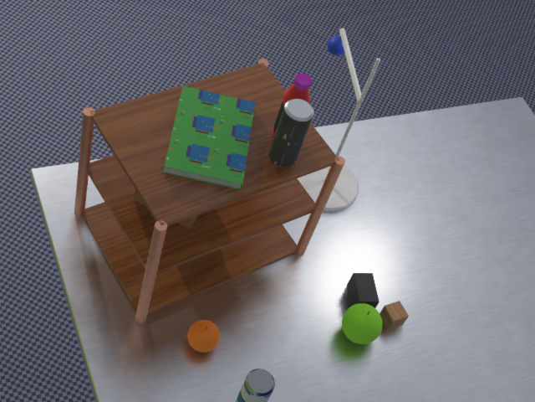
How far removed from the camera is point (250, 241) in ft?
6.206

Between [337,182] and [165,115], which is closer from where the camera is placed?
[165,115]

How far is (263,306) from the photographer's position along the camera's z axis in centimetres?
181.1

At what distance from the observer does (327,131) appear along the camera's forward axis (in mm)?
2156

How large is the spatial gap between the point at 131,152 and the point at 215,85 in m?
0.246

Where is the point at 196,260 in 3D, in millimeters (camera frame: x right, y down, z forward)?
(-146, 122, 1832)

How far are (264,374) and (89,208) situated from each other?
1.792 ft

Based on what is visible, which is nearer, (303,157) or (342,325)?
(303,157)

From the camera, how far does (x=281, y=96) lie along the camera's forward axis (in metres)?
1.747

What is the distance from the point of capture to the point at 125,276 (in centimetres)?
177.0

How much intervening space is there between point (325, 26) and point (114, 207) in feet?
6.264

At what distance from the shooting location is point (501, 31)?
3.620 meters

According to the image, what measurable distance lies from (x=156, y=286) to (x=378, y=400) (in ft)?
1.611

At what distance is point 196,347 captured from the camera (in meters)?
1.683

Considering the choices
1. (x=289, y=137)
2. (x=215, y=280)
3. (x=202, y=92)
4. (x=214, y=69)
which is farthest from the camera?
(x=214, y=69)

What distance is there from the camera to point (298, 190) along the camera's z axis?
1809 millimetres

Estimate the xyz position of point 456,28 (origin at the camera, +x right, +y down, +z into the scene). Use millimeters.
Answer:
(760, -693, 3568)
